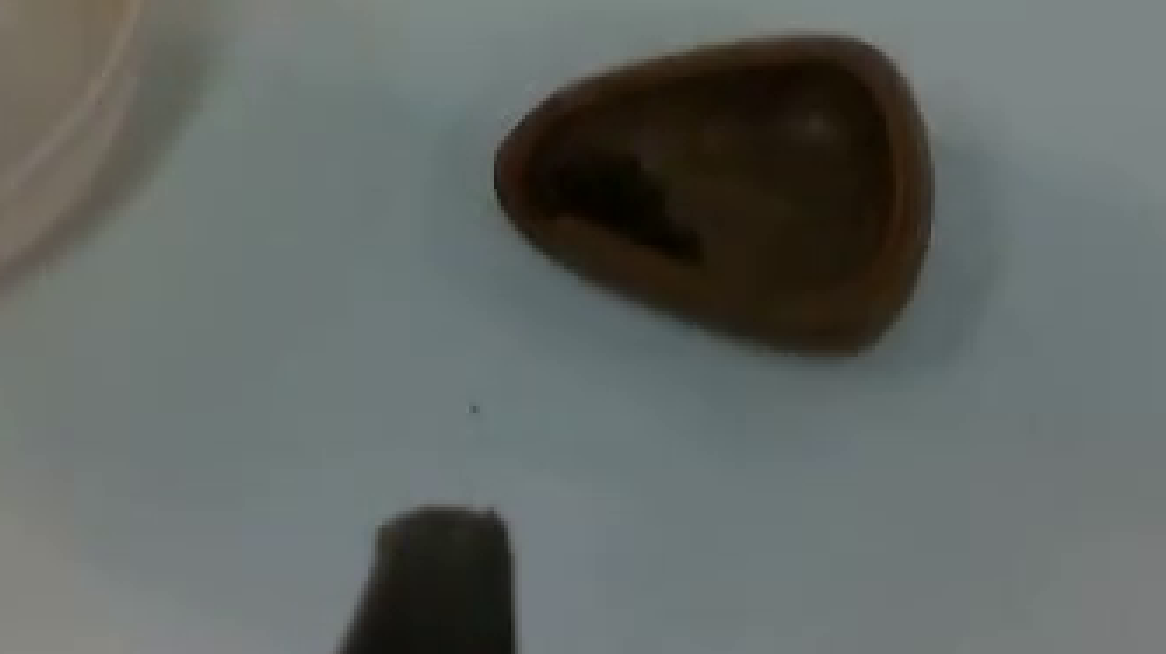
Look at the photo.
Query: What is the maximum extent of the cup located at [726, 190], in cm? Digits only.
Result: 9.3
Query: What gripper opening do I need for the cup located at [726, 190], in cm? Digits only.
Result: 6.5
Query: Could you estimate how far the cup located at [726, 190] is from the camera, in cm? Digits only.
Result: 48.1
